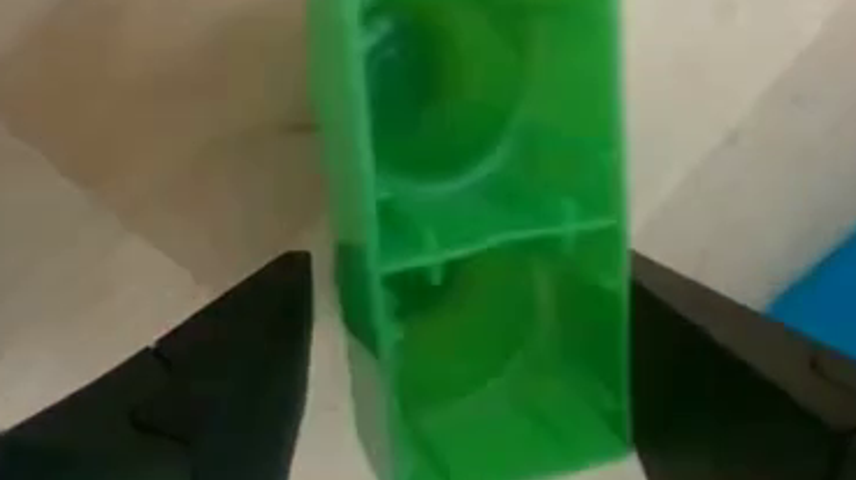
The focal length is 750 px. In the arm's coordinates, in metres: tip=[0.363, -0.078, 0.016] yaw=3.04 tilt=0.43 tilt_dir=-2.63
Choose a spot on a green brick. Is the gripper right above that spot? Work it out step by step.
Green brick: at (472, 205)
Spot straight below the gripper: (452, 278)
Gap right in the picture ~ -0.001 m
Gap up in the picture ~ 0.012 m
Picture right, in the arm's axes = (cos(yaw), sin(yaw)) = (cos(3.04), sin(3.04)) = (-0.995, 0.101)
Picture up, in the arm's axes = (-sin(yaw), cos(yaw)) = (-0.101, -0.995)
Move = gap right * picture right + gap up * picture up = -0.001 * (-0.995, 0.101) + 0.012 * (-0.101, -0.995) = (0.000, -0.012) m
Target = tip + move = (0.363, -0.078) + (0.000, -0.012) = (0.363, -0.090) m
Length of the move = sqrt(0.000**2 + (-0.012)**2) = 0.012 m
Lined up (within 0.02 m)? 0.012 < 0.02, so yes
